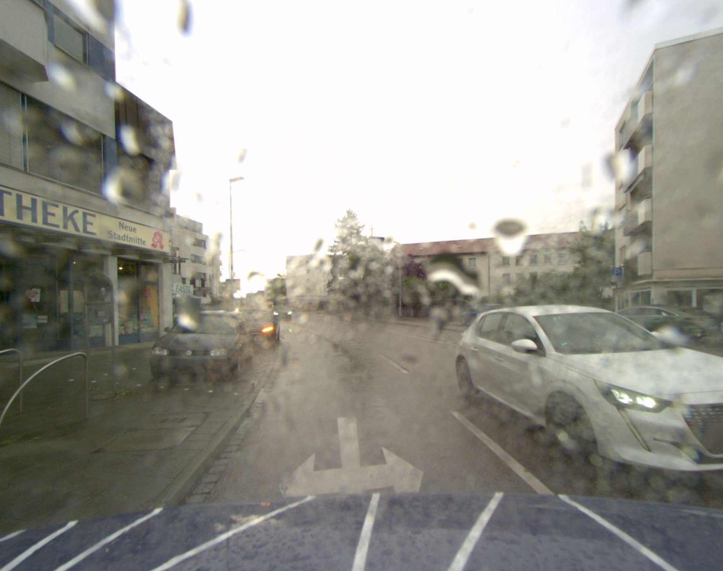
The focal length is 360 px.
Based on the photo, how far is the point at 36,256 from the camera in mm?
11184

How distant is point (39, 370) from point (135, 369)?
202 centimetres

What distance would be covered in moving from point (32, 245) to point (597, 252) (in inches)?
1455

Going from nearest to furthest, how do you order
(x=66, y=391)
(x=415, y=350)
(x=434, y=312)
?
(x=66, y=391)
(x=415, y=350)
(x=434, y=312)

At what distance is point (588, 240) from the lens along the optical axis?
3434 centimetres

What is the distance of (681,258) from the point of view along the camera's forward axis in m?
17.5

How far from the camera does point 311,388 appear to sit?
7325 mm

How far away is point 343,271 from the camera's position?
56.6 m

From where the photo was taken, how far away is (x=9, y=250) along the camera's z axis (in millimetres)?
10788

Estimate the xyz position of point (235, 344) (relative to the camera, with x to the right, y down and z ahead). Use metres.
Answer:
(-2.80, 1.34, 8.20)

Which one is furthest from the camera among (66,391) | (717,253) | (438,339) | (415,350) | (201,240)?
(201,240)

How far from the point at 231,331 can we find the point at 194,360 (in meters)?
2.29

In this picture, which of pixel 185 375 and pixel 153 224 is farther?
pixel 153 224

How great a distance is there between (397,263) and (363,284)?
6509 millimetres

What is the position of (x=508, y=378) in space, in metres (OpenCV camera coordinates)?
(1.78, 1.12, 4.24)

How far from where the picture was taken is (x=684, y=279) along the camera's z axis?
57.0 ft

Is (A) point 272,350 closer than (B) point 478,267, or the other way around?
(A) point 272,350

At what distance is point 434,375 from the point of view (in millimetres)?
7999

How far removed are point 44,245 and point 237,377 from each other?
678 centimetres

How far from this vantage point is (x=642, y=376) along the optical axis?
10.5 feet

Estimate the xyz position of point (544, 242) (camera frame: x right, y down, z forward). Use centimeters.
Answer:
(2698, -617, 5270)

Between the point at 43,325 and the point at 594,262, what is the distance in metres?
36.9

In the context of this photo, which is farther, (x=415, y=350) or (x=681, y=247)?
(x=681, y=247)
